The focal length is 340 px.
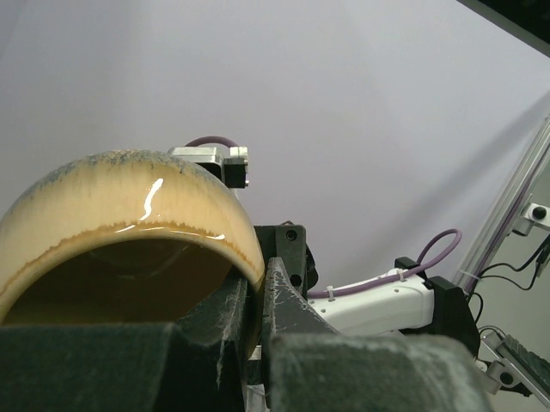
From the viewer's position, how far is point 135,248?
0.151 metres

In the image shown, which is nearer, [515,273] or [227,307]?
[227,307]

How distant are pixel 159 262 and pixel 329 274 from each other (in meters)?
0.590

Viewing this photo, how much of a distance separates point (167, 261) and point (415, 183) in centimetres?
63.4

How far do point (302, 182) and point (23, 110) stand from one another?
1.903 ft

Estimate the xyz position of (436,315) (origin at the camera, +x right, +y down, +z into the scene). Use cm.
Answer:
(18.5, 12.5, 38.9)

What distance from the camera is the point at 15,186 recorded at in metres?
0.674

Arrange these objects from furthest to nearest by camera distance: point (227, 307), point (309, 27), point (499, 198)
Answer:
point (499, 198)
point (309, 27)
point (227, 307)

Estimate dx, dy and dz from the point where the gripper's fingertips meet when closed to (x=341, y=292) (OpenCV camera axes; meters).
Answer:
(0.081, 0.072, 0.241)

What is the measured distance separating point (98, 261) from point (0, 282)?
0.060 metres

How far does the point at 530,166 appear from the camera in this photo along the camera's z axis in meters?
0.668

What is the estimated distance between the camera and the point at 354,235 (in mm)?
701

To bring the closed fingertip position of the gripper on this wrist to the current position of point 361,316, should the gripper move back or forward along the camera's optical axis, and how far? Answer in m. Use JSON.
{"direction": "forward", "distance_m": 0.228}

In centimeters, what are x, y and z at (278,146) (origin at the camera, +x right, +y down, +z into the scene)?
(-0.1, -12.6, 67.4)

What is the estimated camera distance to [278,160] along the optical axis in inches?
26.67

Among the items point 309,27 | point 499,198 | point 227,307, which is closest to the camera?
point 227,307

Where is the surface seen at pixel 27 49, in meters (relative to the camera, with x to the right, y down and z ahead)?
(-0.494, -0.314, 0.650)

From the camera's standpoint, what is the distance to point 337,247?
703 millimetres

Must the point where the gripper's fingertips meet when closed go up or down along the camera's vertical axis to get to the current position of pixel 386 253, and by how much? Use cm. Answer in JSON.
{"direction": "down", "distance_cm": 7.0}

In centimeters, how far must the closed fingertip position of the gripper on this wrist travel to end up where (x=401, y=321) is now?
30.3

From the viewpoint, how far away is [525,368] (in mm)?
607

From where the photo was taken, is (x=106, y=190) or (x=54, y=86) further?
(x=54, y=86)

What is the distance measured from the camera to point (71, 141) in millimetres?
669

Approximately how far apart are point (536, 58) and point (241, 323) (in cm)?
82.9

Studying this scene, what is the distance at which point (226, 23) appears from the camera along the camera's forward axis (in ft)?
2.115

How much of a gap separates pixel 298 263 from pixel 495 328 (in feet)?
2.310
